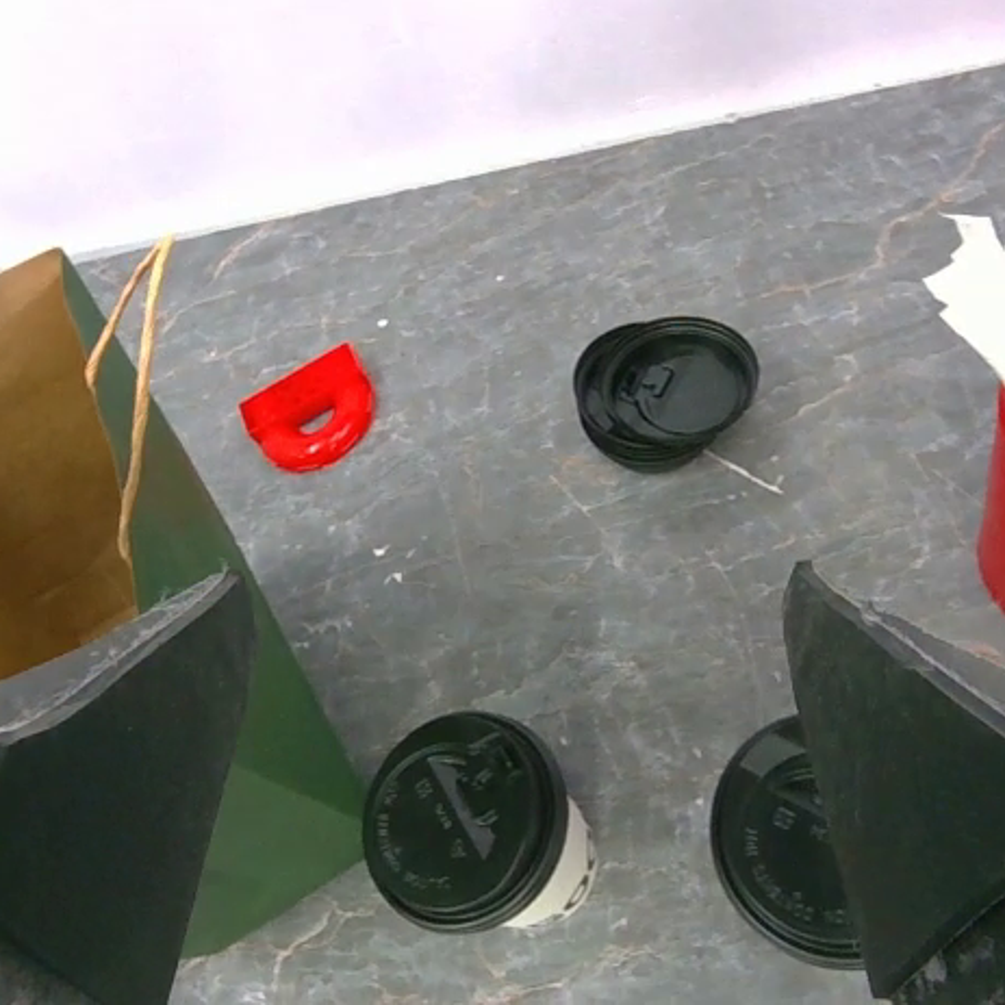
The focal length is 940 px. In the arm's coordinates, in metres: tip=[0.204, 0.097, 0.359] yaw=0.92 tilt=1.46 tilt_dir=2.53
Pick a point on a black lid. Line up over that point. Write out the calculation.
Black lid: at (465, 799)
Where the gripper would land: (742, 866)
Gap right in the image ≈ -0.108 m
Gap up in the image ≈ 0.032 m
Image right, in the arm's axes = (cos(yaw), sin(yaw)) = (cos(0.92), sin(0.92)) = (0.606, 0.796)
Image up, in the arm's axes = (-sin(yaw), cos(yaw)) = (-0.796, 0.606)
Move = gap right × image right + gap up × image up = -0.108 × (0.606, 0.796) + 0.032 × (-0.796, 0.606) = (-0.091, -0.067) m
New position = tip + move = (0.204, 0.097) + (-0.091, -0.067) = (0.113, 0.030) m
Length of the move = √((-0.091)² + (-0.067)²) = 0.113 m
Lined up before moving (within 0.02 m)? 0.113 ≥ 0.02, so no
